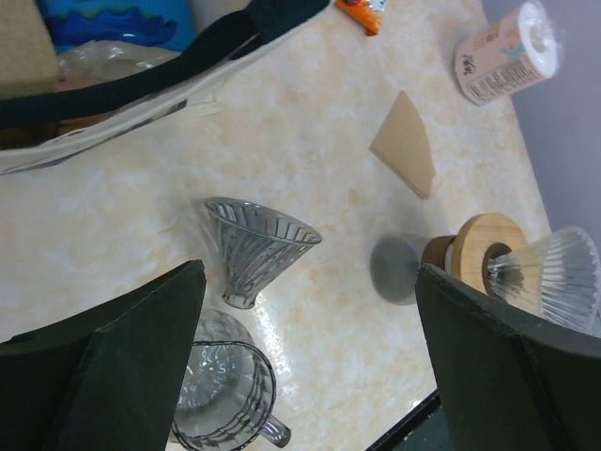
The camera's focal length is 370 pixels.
Out of the labelled white cylinder at pixel [506, 52] and the spot at [192, 111], which one is the farther away? Answer in a sentence.
The labelled white cylinder at pixel [506, 52] is further away.
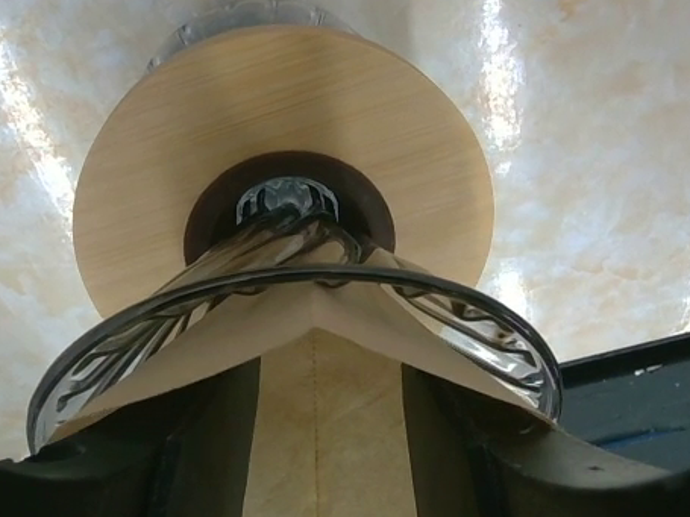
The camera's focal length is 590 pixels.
Out of the spot at [361, 122] and the spot at [519, 267], which one is the farther away? Answer in a sentence.
The spot at [519, 267] is further away.
